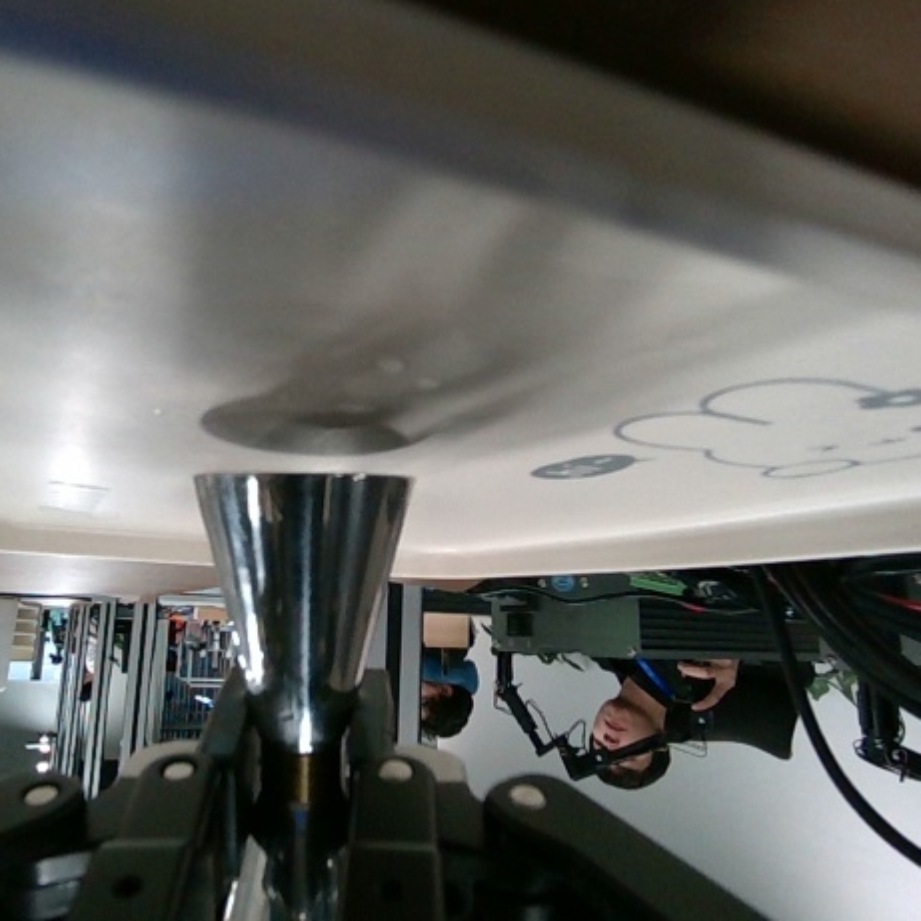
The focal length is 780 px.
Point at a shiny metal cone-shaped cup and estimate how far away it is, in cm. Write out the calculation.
Location: (300, 542)
Edge pixels: (302, 476), (302, 754)
Size in the image = 754 - 476 = 278 px
Actual size: about 4.7 cm
Depth = focal length * actual size / size in the image = 780 * 4.7 / 278 = 13.2 cm
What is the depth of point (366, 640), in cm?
13.6
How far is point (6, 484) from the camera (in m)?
0.212
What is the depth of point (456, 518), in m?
0.255
